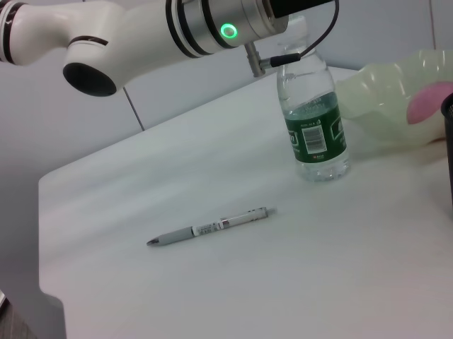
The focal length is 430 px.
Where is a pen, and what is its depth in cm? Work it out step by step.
Location: (209, 227)
Edge pixels: (146, 244), (275, 209)
Size in pixels = √((275 − 146)² + (244 − 209)²) = 134 px
Real size ≈ 14.9 cm
Depth = focal length × real size / size in pixels = 430 × 14.9 / 134 = 47.8 cm
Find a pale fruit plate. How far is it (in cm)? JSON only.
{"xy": [386, 95], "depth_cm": 60.2}
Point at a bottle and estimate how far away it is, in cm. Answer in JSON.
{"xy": [311, 120], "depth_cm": 45.0}
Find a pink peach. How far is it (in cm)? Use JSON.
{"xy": [433, 99], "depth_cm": 47.3}
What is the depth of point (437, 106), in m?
0.468
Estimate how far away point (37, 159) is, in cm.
81.8
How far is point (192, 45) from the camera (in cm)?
40.4
